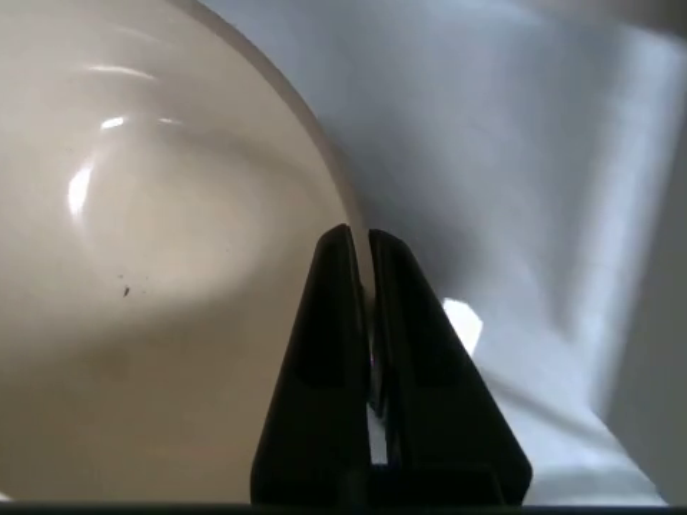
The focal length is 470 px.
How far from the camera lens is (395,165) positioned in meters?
0.574

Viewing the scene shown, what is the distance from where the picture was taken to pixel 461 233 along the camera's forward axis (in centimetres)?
59.4

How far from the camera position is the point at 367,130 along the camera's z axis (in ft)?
1.845

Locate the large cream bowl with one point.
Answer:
(86, 243)

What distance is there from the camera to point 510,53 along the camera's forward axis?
51.1 cm

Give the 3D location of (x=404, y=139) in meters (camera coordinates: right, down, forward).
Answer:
(0.072, -0.142, 0.563)

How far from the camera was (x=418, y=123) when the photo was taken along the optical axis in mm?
554

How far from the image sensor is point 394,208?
23.22 inches

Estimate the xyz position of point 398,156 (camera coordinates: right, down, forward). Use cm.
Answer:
(6.7, -12.3, 57.1)

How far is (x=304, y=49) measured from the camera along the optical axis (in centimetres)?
53.5

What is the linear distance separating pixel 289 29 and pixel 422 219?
0.896ft

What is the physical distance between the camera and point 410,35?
52.1 cm
